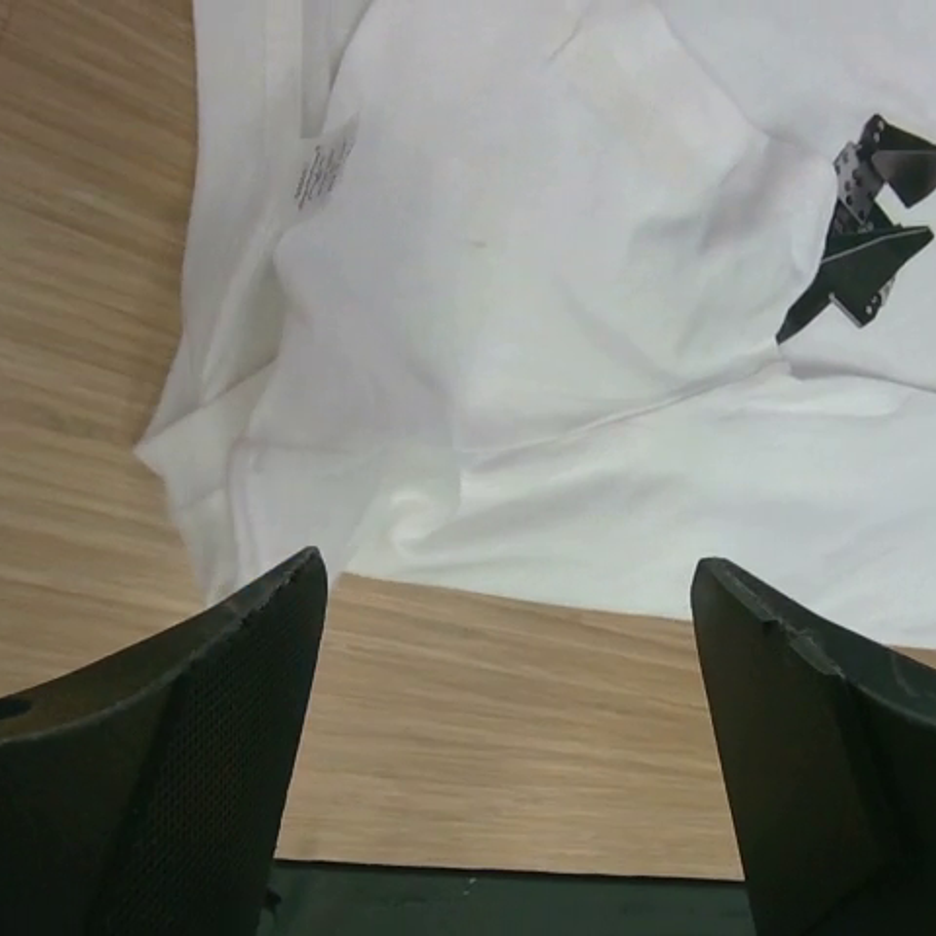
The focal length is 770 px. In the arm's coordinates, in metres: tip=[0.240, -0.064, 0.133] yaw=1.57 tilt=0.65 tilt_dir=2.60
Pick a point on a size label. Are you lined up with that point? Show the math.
Size label: at (328, 151)
Where the gripper would land if lowered straight down: (384, 415)
Offset right in the image ≈ -0.012 m
Offset up in the image ≈ 0.082 m
Image right, in the arm's axes = (cos(yaw), sin(yaw)) = (cos(1.57), sin(1.57)) = (0.001, 1.000)
Image up, in the arm's axes = (-sin(yaw), cos(yaw)) = (-1.000, 0.001)
Move = offset right * image right + offset up * image up = -0.012 * (0.001, 1.000) + 0.082 * (-1.000, 0.001) = (-0.082, -0.012) m
New position = tip + move = (0.240, -0.064) + (-0.082, -0.012) = (0.158, -0.076) m
Distance to move = sqrt((-0.082)^2 + (-0.012)^2) = 0.083 m
Lined up (within 0.02 m)? 0.083 >= 0.02, so no
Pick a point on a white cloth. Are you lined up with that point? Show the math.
White cloth: at (494, 369)
Where the gripper would land if lowered straight down: (384, 415)
Offset right in the image ≈ 0.039 m
Offset up in the image ≈ 0.013 m
Image right, in the arm's axes = (cos(yaw), sin(yaw)) = (cos(1.57), sin(1.57)) = (0.001, 1.000)
Image up, in the arm's axes = (-sin(yaw), cos(yaw)) = (-1.000, 0.001)
Move = offset right * image right + offset up * image up = 0.039 * (0.001, 1.000) + 0.013 * (-1.000, 0.001) = (-0.013, 0.039) m
New position = tip + move = (0.240, -0.064) + (-0.013, 0.039) = (0.227, -0.025) m
Distance to move = sqrt((-0.013)^2 + 0.039^2) = 0.041 m
Lined up (within 0.02 m)? 0.041 >= 0.02, so no
